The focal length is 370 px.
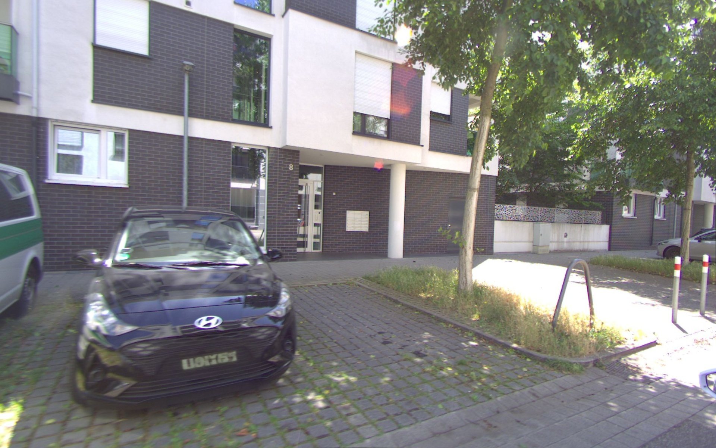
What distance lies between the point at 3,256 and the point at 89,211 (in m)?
4.37

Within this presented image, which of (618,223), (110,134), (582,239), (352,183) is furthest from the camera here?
(618,223)

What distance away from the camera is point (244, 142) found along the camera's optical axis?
31.7ft

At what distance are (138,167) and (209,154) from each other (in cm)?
156

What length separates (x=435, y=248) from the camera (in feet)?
46.1

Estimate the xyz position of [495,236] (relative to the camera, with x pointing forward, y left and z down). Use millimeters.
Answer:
(15007, -5490, 398)

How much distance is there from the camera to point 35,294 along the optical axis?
5.52m

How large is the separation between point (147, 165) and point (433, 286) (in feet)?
22.7

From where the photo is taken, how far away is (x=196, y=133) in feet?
29.3

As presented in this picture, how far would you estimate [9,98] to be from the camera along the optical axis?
714 cm

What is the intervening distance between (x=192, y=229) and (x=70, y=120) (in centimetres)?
626

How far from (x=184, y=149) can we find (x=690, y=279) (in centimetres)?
1344

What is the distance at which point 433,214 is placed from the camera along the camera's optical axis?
13948mm

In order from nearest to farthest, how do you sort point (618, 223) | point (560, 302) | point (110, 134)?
1. point (560, 302)
2. point (110, 134)
3. point (618, 223)

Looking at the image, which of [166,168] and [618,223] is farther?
[618,223]

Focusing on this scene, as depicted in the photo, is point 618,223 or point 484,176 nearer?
point 484,176

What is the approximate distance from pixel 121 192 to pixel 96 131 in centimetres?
140

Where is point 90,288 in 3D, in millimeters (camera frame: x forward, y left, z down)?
(6006, 4426, 970)

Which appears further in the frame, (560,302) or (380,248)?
(380,248)

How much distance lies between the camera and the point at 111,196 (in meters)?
8.18

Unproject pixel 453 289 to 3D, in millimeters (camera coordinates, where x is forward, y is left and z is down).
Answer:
(6392, -1612, 1058)

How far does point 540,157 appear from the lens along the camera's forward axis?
16701mm

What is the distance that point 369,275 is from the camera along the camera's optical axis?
8.26 metres
